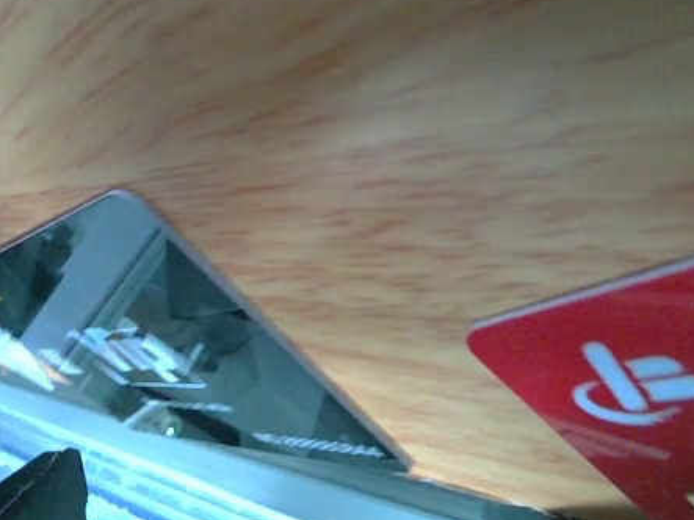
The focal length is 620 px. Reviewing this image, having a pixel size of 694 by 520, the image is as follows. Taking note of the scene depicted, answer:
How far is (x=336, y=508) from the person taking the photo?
13.1cm

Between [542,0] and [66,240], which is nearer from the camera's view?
[542,0]

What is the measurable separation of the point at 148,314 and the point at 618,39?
7.0 cm

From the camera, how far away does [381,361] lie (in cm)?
6.6

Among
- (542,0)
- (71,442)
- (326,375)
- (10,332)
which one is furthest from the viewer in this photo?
(71,442)

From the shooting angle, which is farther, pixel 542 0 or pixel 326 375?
pixel 326 375

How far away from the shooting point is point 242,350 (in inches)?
3.09

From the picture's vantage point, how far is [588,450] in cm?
6.2

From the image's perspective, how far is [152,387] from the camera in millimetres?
112

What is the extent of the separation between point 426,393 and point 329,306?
0.60 inches

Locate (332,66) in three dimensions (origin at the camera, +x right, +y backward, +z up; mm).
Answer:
(-1, -38, 12)

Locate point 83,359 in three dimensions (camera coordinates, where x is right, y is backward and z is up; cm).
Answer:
(-5.4, -12.1, -2.0)

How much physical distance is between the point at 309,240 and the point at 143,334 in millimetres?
48

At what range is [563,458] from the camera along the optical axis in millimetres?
66

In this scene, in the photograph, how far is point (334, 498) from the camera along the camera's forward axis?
0.132m

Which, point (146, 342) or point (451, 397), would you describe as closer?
point (451, 397)

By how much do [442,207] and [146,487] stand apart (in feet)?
0.607

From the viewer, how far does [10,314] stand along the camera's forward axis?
12.0cm

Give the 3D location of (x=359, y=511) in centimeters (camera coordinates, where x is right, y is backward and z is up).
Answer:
(0.2, -12.8, -5.2)

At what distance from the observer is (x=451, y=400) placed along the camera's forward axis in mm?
66

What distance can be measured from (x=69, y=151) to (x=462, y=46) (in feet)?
0.139

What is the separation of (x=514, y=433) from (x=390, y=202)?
3.3 cm

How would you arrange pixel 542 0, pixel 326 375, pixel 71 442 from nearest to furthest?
pixel 542 0 < pixel 326 375 < pixel 71 442
